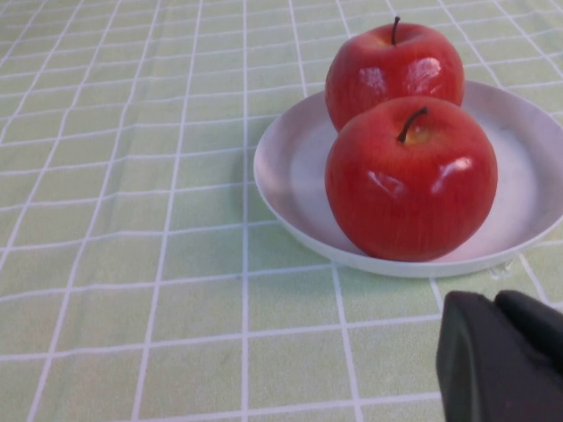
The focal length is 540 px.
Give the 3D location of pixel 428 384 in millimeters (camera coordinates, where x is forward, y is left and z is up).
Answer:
(229, -62, -73)

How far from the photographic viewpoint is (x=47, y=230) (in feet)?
1.086

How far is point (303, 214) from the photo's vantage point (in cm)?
31.3

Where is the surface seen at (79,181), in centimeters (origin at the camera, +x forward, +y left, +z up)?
(36.6, 13.6, 2.0)

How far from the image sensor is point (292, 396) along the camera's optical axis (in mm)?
231

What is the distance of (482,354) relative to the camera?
83mm

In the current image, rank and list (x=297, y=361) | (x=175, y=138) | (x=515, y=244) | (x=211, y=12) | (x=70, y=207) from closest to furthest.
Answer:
1. (x=297, y=361)
2. (x=515, y=244)
3. (x=70, y=207)
4. (x=175, y=138)
5. (x=211, y=12)

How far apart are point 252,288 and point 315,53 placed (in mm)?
265

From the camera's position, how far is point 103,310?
0.915 ft

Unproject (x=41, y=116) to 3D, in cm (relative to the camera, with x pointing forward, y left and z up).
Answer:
(43.8, 19.4, 7.6)

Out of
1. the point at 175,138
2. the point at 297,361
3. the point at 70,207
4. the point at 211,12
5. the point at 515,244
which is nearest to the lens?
the point at 297,361

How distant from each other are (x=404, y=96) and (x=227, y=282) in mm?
136

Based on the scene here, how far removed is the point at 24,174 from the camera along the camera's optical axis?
1.245ft

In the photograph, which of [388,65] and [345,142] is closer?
[345,142]

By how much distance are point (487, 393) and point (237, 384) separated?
18.0 cm

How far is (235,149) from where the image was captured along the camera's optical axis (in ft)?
1.229

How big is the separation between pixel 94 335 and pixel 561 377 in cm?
23.5

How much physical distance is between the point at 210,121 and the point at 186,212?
0.103 metres

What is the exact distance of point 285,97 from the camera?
419mm

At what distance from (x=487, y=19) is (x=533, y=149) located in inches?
7.95

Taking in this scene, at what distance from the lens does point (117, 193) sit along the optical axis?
13.85 inches

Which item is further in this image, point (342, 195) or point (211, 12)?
point (211, 12)

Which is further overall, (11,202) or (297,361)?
(11,202)
